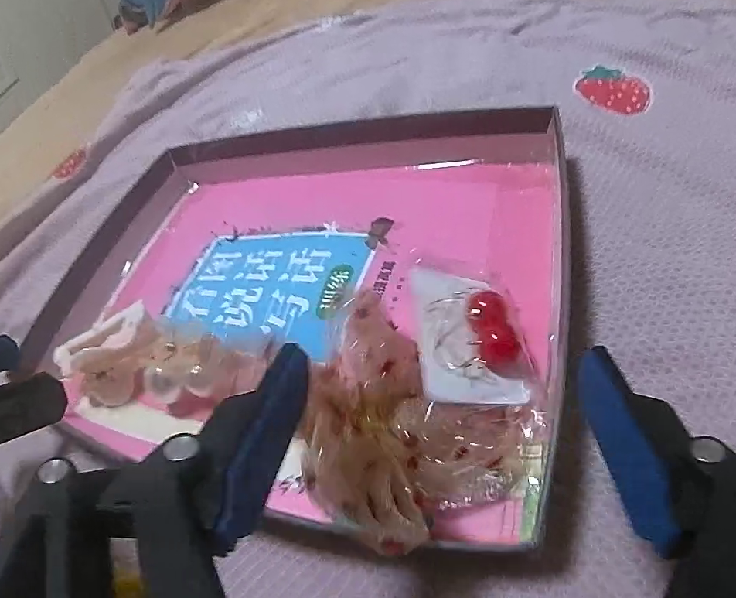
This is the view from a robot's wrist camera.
which farther point (x=274, y=299) or point (x=441, y=473) = point (x=274, y=299)
closest to lens, point (x=645, y=45) or point (x=162, y=407) = point (x=162, y=407)
point (x=424, y=538) camera distance = 12.6 centimetres
relative depth point (x=340, y=170) wrt point (x=656, y=504) = 24.9 centimetres
point (x=162, y=407) to point (x=656, y=504) dist = 23.2 centimetres
